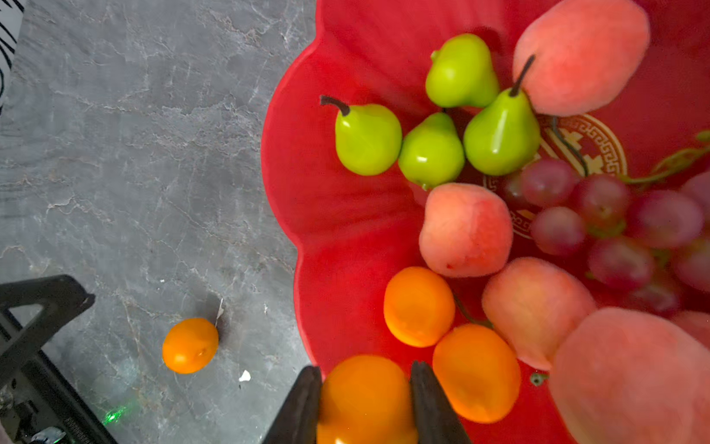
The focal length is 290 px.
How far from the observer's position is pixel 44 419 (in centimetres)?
28.0

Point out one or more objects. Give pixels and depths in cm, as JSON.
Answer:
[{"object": "red scalloped fruit bowl", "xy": [363, 10], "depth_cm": 12.7}]

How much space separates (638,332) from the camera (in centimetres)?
7.9

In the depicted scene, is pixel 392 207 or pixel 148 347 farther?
pixel 148 347

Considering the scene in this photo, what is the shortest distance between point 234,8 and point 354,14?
0.397ft

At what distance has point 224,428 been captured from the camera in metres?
0.220

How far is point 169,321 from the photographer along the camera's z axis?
23.5 centimetres

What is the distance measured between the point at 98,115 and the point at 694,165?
0.390 metres

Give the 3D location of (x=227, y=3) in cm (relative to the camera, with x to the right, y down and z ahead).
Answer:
(-8.9, -14.3, 20.1)

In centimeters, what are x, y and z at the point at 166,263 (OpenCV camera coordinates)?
(-14.7, 3.0, 23.3)

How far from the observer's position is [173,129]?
0.735ft

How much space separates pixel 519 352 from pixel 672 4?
0.145m

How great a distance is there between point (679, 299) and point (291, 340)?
189 mm

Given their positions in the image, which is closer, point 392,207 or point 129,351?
point 392,207

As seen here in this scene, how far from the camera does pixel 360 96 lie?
0.142 meters

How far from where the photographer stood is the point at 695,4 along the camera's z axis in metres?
0.107

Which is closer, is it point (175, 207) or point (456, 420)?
point (456, 420)

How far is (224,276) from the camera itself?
8.41 inches
